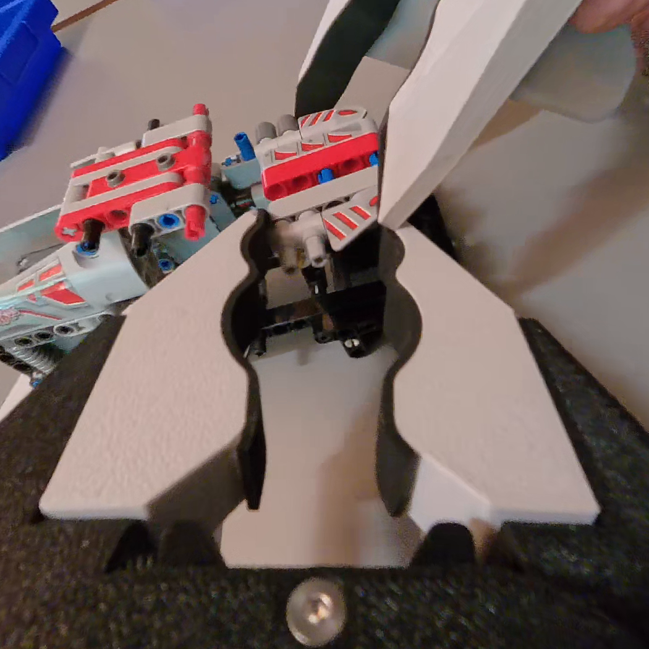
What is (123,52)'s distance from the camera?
1.400ft

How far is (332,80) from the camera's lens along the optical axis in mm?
158

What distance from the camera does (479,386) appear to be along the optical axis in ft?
0.27

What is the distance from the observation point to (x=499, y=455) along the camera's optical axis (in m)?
0.07

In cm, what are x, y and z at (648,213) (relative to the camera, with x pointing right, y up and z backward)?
(11.4, 4.0, -17.3)

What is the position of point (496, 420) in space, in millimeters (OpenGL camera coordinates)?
(26, -14, -77)

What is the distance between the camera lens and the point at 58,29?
1.759ft

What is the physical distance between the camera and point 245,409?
78 mm

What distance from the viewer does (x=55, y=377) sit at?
8.3 centimetres

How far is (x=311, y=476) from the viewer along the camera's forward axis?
0.18 m

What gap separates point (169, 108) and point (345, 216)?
0.899ft

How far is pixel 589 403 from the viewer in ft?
0.26

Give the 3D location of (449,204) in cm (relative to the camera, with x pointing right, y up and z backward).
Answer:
(5.3, 5.2, -20.8)
